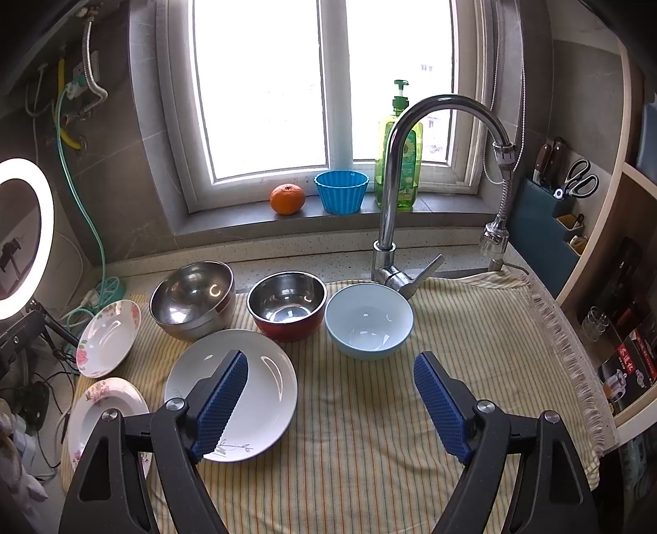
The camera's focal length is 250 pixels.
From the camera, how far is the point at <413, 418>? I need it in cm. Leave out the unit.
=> 26.6
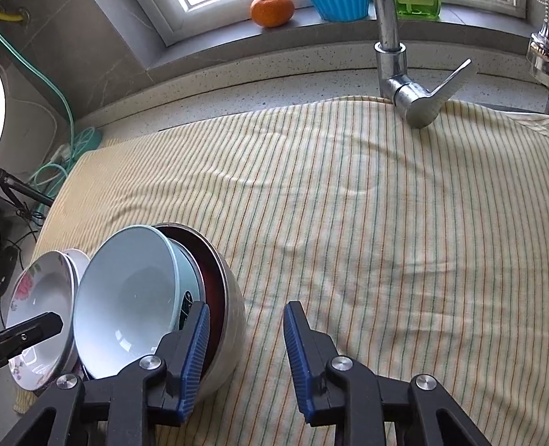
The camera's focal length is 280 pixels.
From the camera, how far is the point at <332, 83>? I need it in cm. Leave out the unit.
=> 40.4
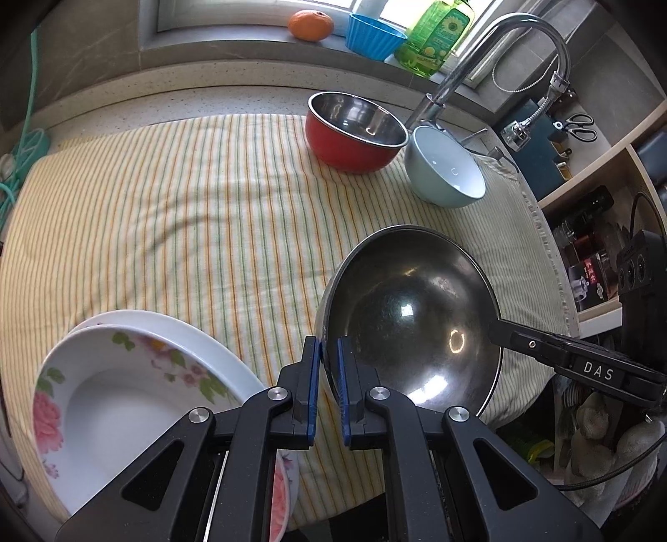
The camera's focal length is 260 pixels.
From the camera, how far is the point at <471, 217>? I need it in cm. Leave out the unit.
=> 31.7
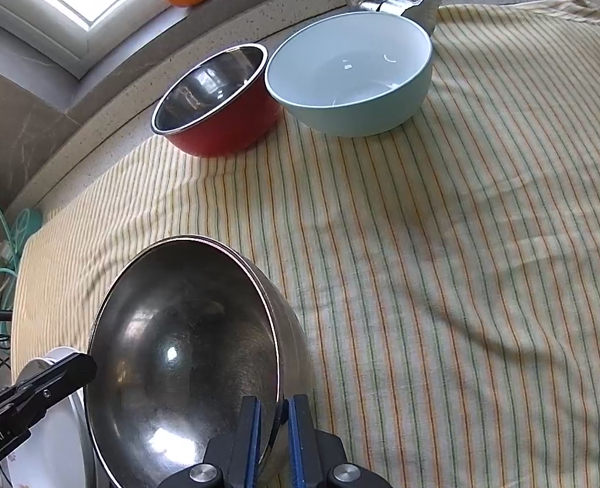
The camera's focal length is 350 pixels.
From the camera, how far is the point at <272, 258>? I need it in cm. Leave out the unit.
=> 22.9
